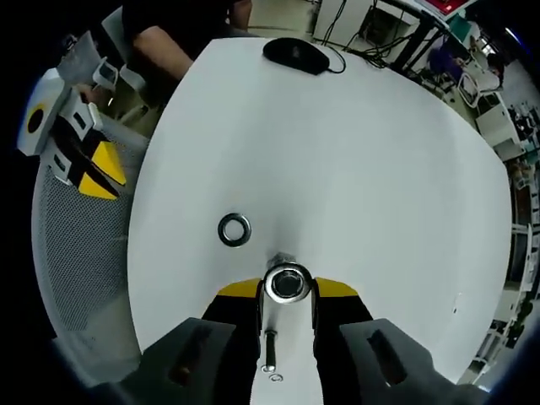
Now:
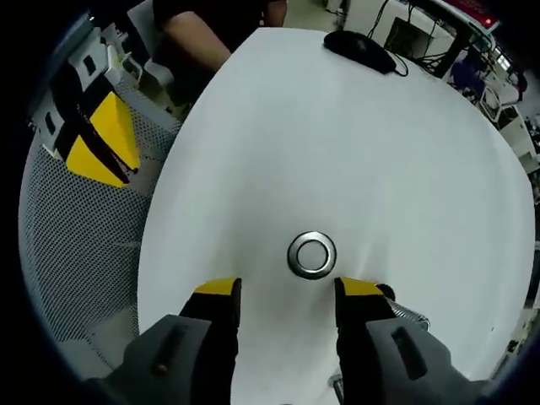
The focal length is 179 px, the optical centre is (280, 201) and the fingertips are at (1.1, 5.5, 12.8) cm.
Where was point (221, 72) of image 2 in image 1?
[178, 89]
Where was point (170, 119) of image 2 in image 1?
[142, 137]
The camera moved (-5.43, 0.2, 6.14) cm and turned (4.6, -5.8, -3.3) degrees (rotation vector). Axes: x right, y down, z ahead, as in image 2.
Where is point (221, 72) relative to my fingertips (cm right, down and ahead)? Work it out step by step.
In image 1: (178, 89)
Lens distortion: too large to triangulate
Estimated depth ≈ 18.1 cm
Right of the camera ≈ -7.9 cm
Down from the camera ≈ -17.2 cm
Offset = (right, down, depth) − fingertips = (-7.9, -17.2, 18.1) − (1.1, 5.5, 12.8) = (-9.0, -22.7, 5.3) cm
Between the fingers? no
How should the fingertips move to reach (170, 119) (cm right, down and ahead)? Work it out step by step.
In image 1: (142, 137)
Lens distortion: too large to triangulate
Estimated depth ≈ 15.3 cm
Right of the camera ≈ -12.0 cm
Down from the camera ≈ -9.0 cm
Offset = (right, down, depth) − fingertips = (-12.0, -9.0, 15.3) − (1.1, 5.5, 12.8) = (-13.1, -14.5, 2.5) cm
Between the fingers? no
